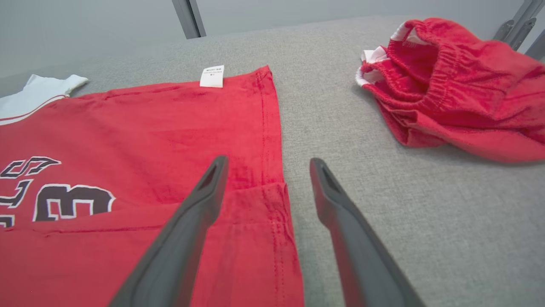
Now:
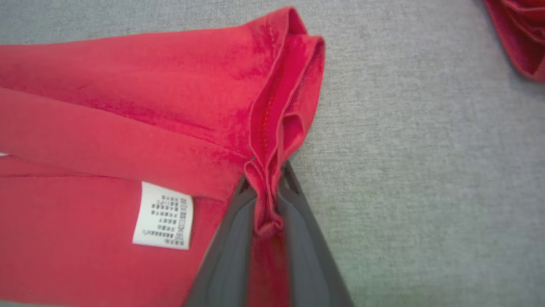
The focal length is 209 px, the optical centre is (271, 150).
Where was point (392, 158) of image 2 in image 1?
hidden
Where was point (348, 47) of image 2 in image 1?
[298, 138]
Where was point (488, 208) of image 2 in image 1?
[394, 227]
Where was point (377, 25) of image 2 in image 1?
[314, 125]
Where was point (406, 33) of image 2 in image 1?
[331, 128]
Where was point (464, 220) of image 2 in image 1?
[379, 235]
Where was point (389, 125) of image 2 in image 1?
hidden
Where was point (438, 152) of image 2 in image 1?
[356, 194]
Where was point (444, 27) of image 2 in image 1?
[353, 123]
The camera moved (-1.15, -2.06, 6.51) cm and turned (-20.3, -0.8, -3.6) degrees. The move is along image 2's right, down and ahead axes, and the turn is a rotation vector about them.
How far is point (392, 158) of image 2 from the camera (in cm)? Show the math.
Same point in image 1: hidden, so can't triangulate
Depth by eye ≈ 9.6 cm
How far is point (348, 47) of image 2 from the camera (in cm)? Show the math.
Same point in image 1: (298, 138)
Lens distortion: small
Corrected for the turn = (298, 138) rotated by (20.3, 0.8, 3.6) degrees = (307, 61)
Parallax in x = 307 − 348 = -41 px
Pixels from centre = 307 − 271 = 36 px
Depth = (focal length × move right − pixels from centre × move ahead) ÷ parallax = (209 × (-1.15) − 36 × 6.51) ÷ (-41) = (-240.35 − 234.36) ÷ (-41) = -474.71 ÷ (-41) = 11.6 cm
